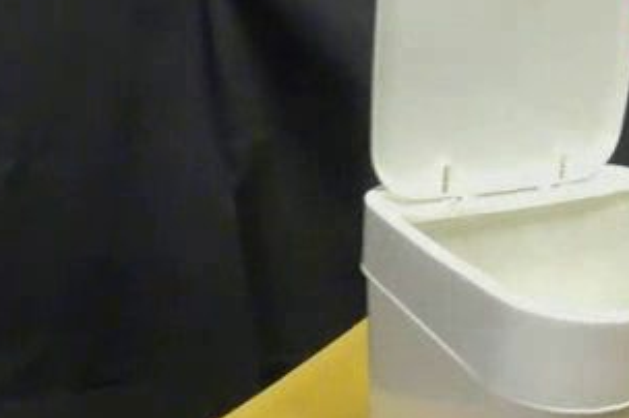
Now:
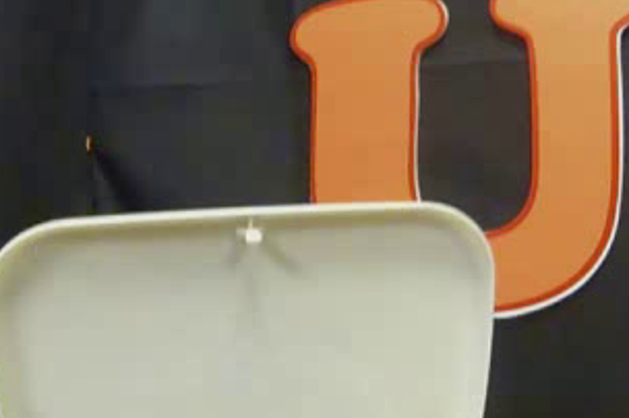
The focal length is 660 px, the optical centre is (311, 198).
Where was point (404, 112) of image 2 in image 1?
out of view
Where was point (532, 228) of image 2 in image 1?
hidden
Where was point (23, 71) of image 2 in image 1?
out of view
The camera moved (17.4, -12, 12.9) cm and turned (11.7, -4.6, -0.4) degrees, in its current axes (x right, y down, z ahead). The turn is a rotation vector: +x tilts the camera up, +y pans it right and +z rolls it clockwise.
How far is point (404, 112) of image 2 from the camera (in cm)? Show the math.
Match in image 1: out of view, so can't triangulate
Depth by eye ≈ 53.4 cm
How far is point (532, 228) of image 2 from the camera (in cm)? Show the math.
Match in image 1: hidden, so can't triangulate
Depth by eye ≈ 47.8 cm
